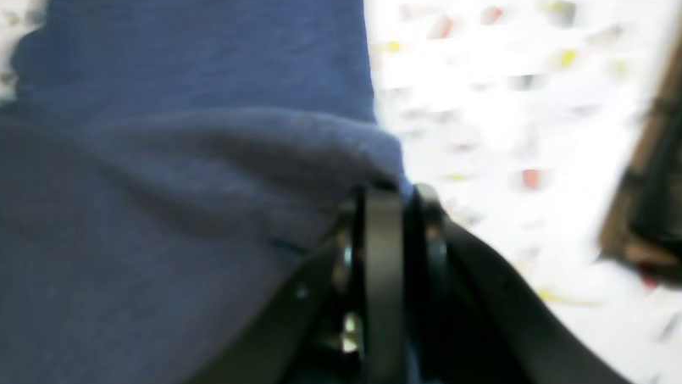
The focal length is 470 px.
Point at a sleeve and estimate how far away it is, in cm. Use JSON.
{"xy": [213, 24], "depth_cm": 20.1}
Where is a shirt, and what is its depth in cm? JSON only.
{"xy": [69, 244], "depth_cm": 18.6}
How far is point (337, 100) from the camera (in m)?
0.195
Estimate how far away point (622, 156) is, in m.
0.217
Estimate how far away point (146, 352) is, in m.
0.178
